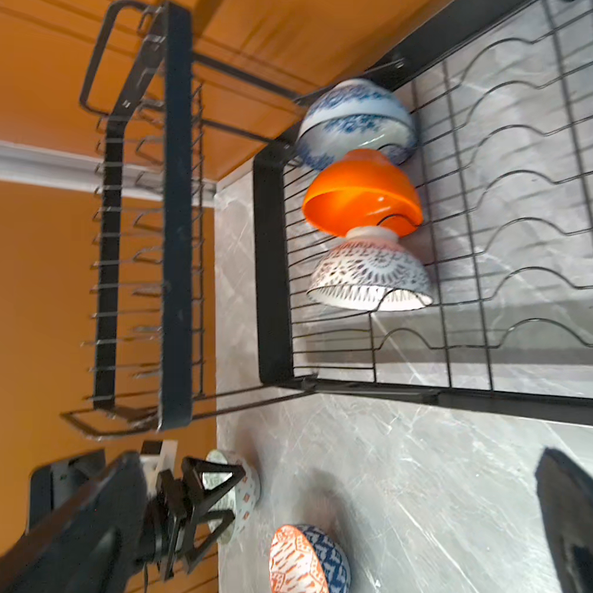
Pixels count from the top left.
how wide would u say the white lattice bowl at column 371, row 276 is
0.089 metres
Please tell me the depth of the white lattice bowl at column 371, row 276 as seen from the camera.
0.308 metres
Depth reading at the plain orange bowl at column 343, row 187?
0.325 metres
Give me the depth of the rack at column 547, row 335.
0.304 metres
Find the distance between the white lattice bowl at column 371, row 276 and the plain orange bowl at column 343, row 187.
0.072 metres
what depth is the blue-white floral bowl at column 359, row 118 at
0.340 metres
